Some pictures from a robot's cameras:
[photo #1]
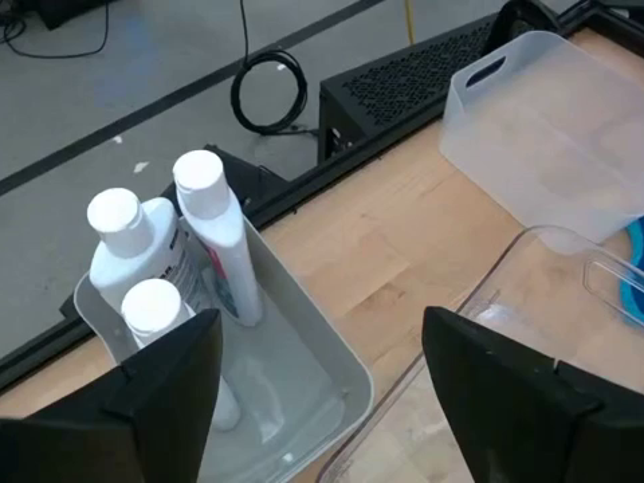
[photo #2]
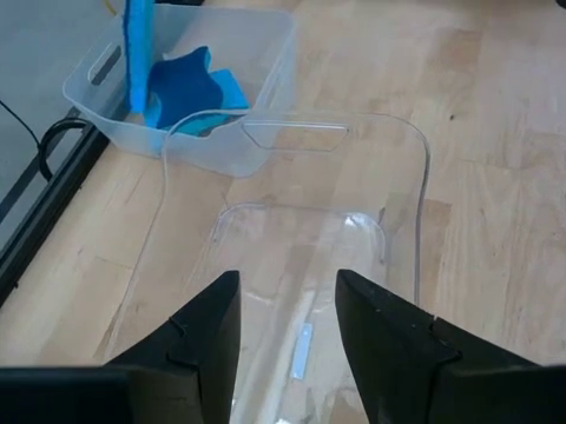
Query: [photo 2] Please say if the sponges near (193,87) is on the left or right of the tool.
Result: Left
